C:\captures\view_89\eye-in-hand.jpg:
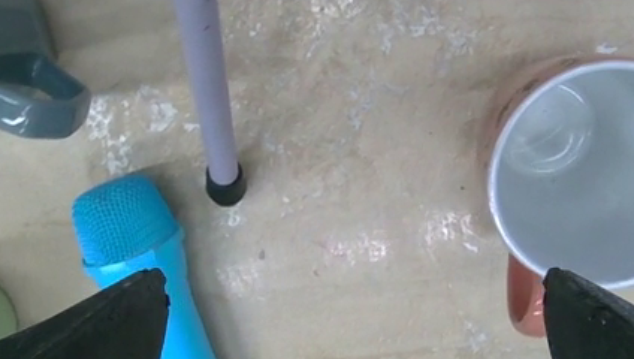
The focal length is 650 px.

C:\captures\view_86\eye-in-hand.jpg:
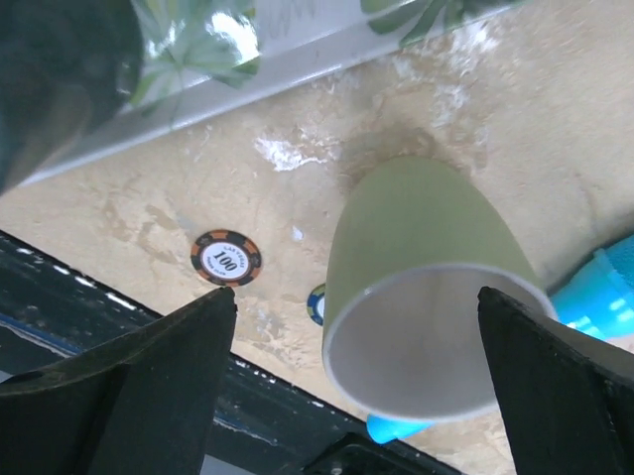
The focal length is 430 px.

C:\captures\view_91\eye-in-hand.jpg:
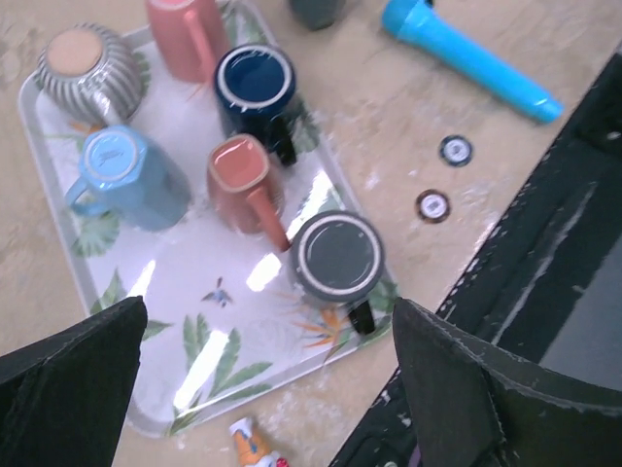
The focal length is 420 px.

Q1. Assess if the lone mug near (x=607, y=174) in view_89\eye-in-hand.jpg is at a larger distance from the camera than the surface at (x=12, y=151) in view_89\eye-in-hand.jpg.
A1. no

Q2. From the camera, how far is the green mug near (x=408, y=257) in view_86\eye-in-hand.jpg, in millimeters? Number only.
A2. 130

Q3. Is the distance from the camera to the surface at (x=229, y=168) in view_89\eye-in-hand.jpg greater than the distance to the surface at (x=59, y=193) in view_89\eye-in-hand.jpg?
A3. no

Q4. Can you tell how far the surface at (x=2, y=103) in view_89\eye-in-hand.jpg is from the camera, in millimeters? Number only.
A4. 230

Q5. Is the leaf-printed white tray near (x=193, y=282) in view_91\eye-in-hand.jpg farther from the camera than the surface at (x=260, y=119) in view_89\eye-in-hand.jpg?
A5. yes

